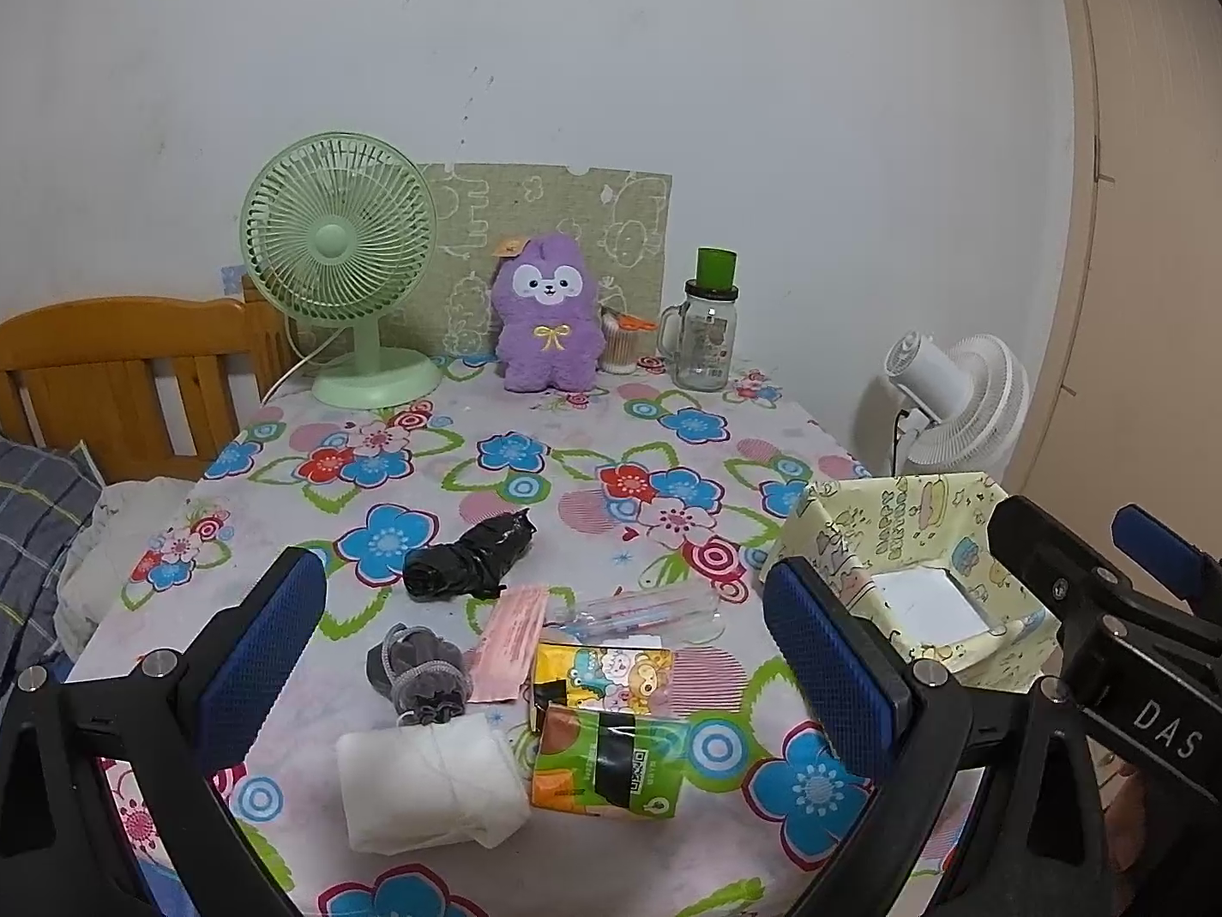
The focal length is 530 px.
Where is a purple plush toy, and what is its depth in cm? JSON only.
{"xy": [543, 292], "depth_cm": 67.3}
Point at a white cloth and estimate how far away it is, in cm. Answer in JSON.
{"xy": [442, 783], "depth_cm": 20.0}
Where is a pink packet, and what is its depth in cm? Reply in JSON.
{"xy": [500, 671], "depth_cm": 27.6}
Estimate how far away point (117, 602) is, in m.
0.29
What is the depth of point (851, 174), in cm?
71.6
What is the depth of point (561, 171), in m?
0.70
